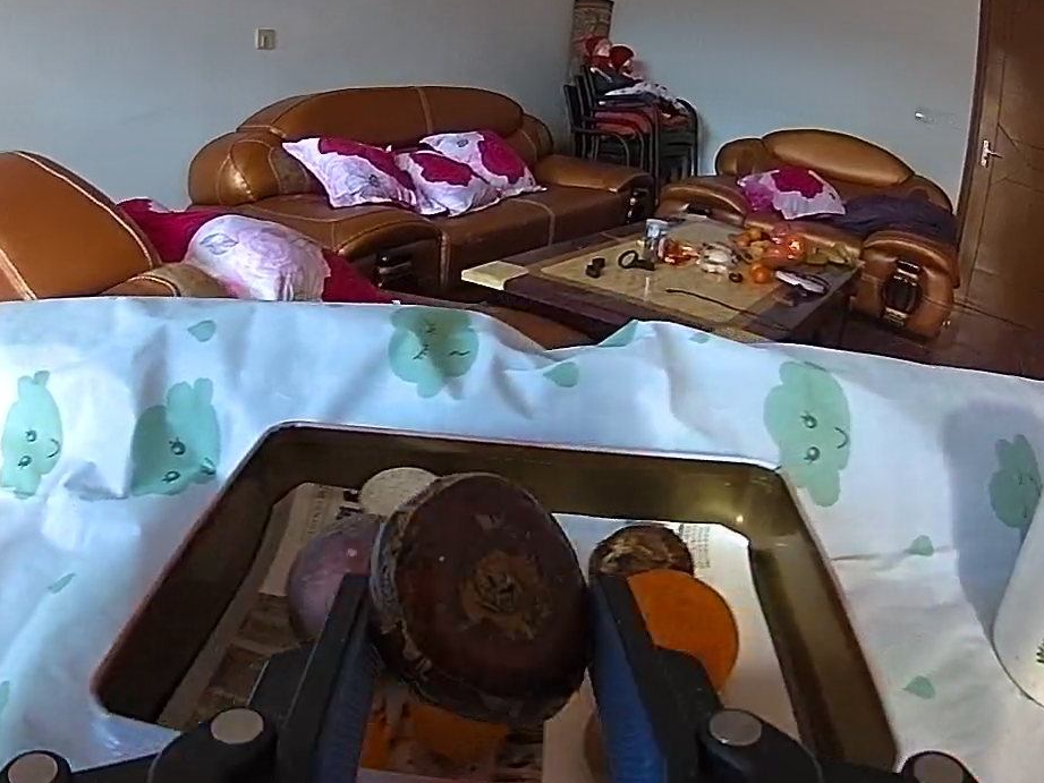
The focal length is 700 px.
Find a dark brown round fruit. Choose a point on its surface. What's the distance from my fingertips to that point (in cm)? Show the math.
Where the fingertips would meet: pixel (484, 606), depth ≈ 12.9 cm
Dark brown round fruit: pixel (480, 607), depth ≈ 10.5 cm
Ahead = object depth - fingertip depth = 10.5 - 12.9 = -2.4 cm
Right of the fingertips ≈ -0.1 cm
Down from the fingertips ≈ -0.7 cm
Distance = sqrt(ahead^2 + right^2 + down^2) = sqrt((-2.4)^2 + (-0.1)^2 + (-0.7)^2) = 2.5 cm
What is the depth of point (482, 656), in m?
0.102
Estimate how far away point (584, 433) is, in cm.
28.2
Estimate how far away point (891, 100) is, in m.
3.253
